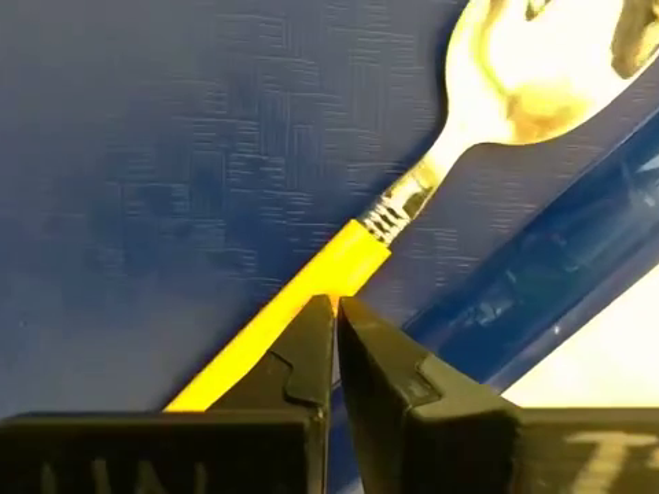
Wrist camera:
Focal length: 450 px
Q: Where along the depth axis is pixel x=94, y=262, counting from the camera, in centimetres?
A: 13.2 centimetres
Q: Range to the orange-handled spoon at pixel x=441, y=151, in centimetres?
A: 12.6 centimetres
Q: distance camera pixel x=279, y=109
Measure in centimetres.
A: 12.7 centimetres
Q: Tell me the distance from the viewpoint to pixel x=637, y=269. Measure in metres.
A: 0.130 metres
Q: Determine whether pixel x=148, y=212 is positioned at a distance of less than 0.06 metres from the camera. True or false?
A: False
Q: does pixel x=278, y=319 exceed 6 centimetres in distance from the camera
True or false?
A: True
